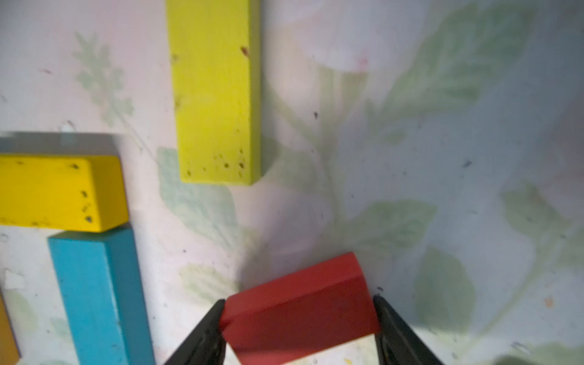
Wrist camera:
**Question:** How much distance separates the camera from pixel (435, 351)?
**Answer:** 3.9 inches

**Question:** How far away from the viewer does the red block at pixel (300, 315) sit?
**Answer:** 3.2 inches

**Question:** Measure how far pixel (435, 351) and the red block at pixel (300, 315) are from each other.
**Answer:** 2.9 inches

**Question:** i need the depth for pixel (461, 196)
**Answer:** 3.2 inches

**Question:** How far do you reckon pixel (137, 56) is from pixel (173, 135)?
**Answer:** 1.3 inches

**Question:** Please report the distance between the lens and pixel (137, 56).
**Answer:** 3.3 inches

